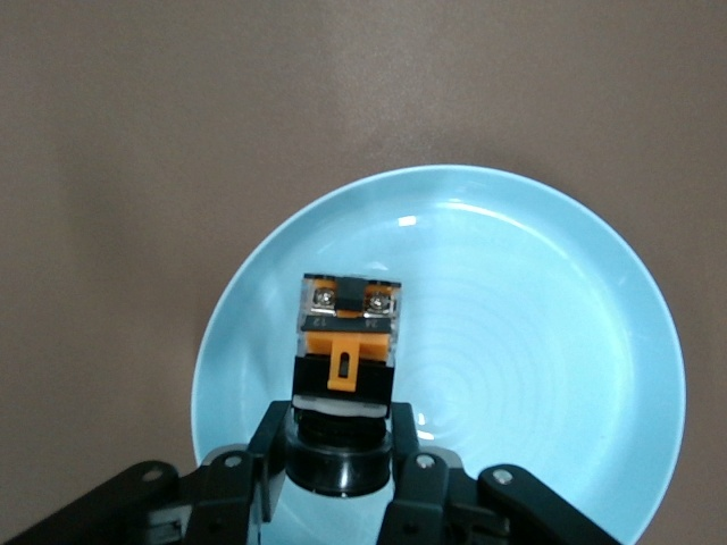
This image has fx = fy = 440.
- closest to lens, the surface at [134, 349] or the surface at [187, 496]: The surface at [187, 496]
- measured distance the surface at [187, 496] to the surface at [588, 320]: 0.153 metres
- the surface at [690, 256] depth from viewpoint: 0.180 metres
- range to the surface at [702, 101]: 0.174 metres
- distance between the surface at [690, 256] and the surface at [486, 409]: 0.105 metres
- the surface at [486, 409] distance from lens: 0.181 metres
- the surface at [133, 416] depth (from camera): 0.177 metres
